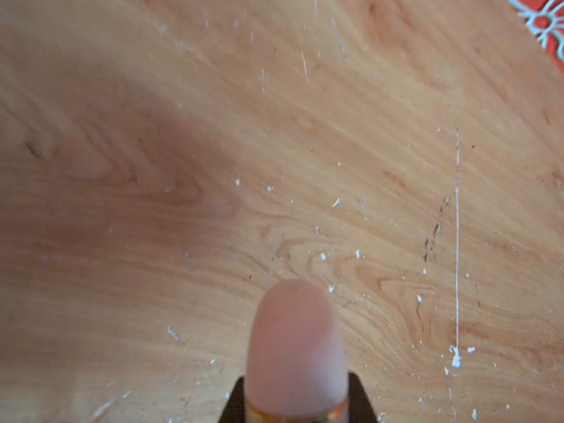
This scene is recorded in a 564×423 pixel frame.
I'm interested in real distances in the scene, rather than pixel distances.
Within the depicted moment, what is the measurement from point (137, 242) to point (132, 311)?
2.7 cm

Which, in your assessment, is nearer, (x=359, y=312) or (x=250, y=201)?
(x=250, y=201)

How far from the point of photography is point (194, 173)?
16.0cm

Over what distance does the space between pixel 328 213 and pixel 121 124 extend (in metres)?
0.116

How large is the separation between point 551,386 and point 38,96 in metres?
0.449

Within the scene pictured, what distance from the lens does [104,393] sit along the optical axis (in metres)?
0.134

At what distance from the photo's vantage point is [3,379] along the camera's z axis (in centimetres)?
11.9

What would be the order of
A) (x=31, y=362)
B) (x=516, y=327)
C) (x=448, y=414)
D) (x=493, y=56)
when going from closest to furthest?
(x=31, y=362)
(x=448, y=414)
(x=516, y=327)
(x=493, y=56)

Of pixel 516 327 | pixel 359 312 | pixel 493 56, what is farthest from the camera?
pixel 493 56

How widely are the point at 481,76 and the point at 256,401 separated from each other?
35.1 cm

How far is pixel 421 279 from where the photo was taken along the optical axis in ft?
0.778

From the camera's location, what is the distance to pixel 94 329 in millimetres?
134

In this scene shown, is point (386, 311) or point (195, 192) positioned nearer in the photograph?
point (195, 192)

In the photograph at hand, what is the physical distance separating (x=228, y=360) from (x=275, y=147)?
0.338ft

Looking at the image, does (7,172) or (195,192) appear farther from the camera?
(195,192)

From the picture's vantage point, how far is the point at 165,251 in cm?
15.0

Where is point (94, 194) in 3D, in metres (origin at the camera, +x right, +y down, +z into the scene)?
(-0.075, -0.007, 0.138)

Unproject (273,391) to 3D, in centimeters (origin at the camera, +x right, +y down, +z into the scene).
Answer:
(-0.1, 3.3, 6.7)

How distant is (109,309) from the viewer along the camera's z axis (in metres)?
0.137

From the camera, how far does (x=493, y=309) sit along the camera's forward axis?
28.2 cm

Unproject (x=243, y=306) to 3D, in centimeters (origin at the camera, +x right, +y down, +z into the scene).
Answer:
(-1.8, 4.3, 16.6)

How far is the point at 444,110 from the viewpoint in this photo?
274 mm
